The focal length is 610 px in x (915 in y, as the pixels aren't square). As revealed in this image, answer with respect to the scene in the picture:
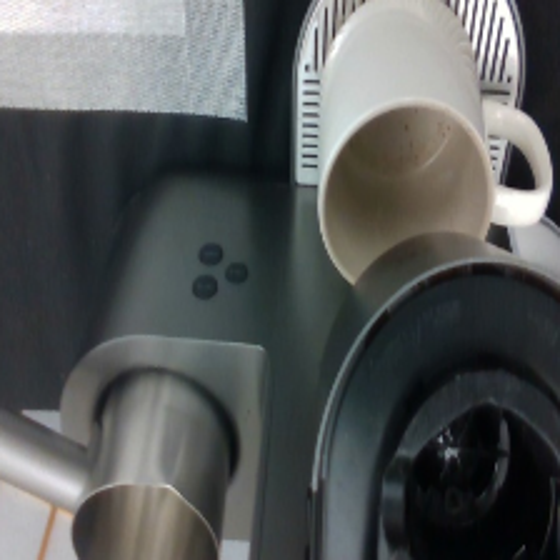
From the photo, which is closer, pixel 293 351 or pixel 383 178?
pixel 293 351

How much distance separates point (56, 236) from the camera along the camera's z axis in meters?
0.512

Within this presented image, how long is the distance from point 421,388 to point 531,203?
0.177m

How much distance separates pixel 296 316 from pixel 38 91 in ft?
0.759

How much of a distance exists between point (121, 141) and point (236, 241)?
0.118 m

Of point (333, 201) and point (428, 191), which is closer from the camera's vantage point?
point (333, 201)

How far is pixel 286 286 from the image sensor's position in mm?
389

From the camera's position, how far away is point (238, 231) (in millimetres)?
419

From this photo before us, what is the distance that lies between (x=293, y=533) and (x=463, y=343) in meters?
0.132

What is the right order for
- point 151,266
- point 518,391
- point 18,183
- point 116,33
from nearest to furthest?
1. point 518,391
2. point 151,266
3. point 116,33
4. point 18,183

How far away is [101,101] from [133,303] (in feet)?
0.420

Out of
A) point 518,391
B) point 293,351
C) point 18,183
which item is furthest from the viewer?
point 18,183

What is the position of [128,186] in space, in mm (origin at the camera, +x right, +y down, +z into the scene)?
(-126, -50, 484)

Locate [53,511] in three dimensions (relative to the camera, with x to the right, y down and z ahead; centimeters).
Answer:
(-26.4, 17.2, 69.6)

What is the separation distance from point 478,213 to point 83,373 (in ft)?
0.801

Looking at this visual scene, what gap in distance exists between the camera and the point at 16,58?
447 mm

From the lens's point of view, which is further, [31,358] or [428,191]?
[31,358]

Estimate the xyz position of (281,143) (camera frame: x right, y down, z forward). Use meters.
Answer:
(-0.006, -0.067, 0.450)

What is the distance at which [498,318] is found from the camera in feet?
0.646

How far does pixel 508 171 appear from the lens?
43.1cm

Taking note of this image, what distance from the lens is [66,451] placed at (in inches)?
14.38

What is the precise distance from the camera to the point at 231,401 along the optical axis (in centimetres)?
38.4

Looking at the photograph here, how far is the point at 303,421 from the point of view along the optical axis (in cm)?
33.2
